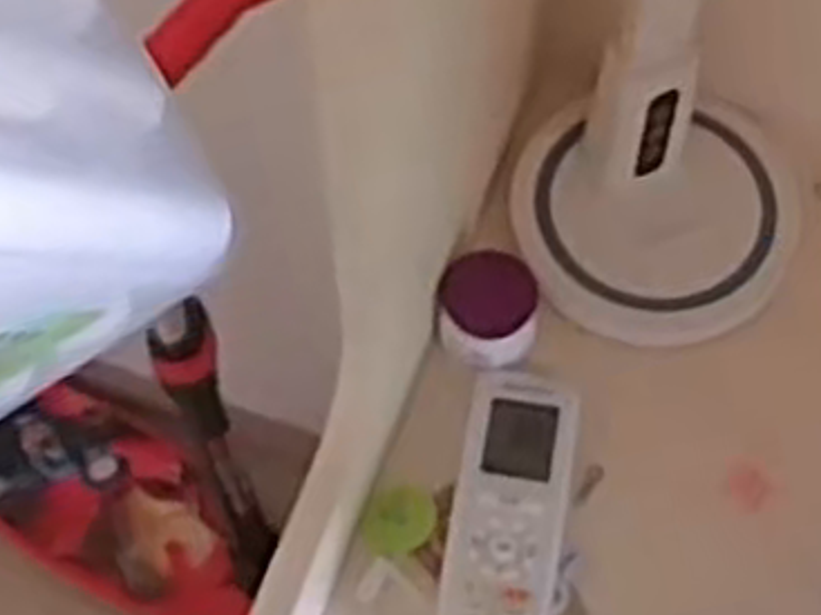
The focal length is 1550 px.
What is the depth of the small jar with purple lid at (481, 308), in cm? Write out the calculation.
Endpoints: (488, 248), (488, 369)
Physical size ≈ 6.0 cm
Size in pixels = 369 − 248 = 121 px
Distance from the camera = focal length × physical size / size in pixels = 1550 × 6.0 / 121 = 76.9 cm
